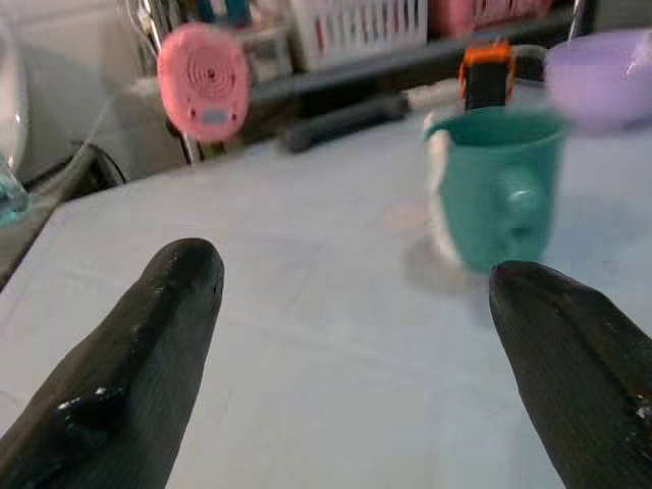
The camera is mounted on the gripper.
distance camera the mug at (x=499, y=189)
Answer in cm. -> Estimated at 22.2 centimeters.
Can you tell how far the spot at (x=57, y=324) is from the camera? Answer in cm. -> Its depth is about 31.2 centimeters.
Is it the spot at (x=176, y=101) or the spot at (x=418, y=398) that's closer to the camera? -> The spot at (x=418, y=398), by the look of it.
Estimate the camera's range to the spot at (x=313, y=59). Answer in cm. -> About 63.2 centimeters.
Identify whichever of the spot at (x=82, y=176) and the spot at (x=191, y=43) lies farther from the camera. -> the spot at (x=82, y=176)
